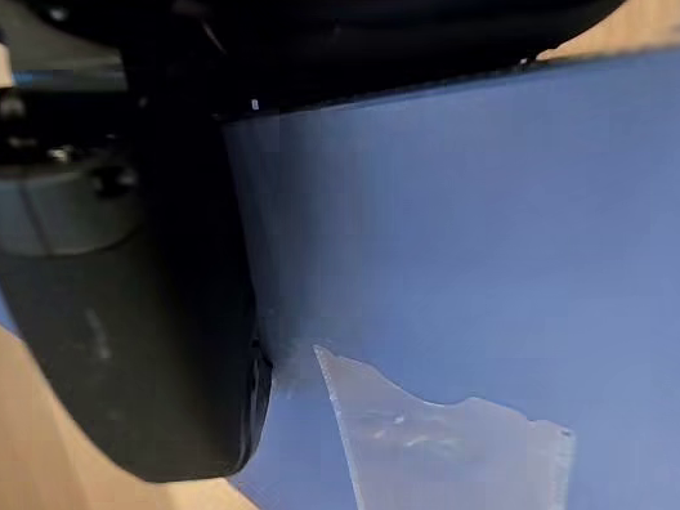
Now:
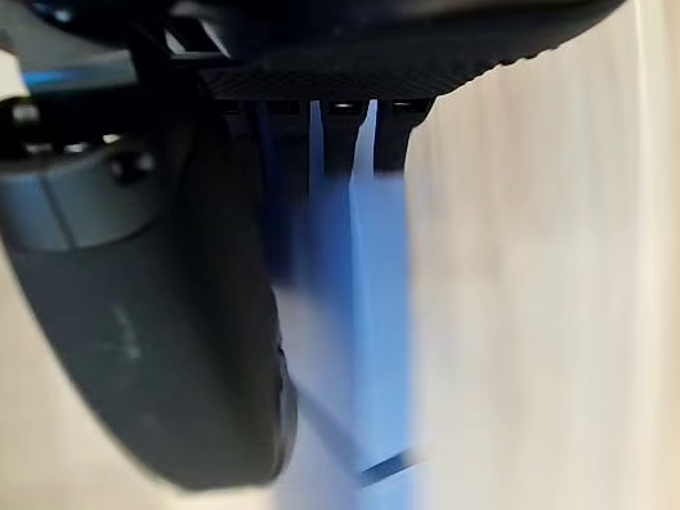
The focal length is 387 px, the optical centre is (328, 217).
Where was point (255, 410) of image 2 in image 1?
on the gripper
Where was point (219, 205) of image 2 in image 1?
on the gripper
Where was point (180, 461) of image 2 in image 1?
on the gripper
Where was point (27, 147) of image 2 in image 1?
on the gripper
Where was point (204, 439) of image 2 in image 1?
on the gripper
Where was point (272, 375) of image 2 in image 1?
on the gripper
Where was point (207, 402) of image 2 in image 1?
on the gripper
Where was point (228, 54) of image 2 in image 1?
on the gripper
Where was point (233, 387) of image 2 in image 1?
on the gripper
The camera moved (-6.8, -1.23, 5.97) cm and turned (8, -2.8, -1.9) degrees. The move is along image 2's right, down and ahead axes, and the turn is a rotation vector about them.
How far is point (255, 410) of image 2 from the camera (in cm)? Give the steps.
In image 1: it moves with the camera, so can't triangulate
Depth ~ 7.3 cm
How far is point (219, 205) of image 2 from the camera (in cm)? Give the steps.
In image 1: it moves with the camera, so can't triangulate
Depth ~ 6.2 cm
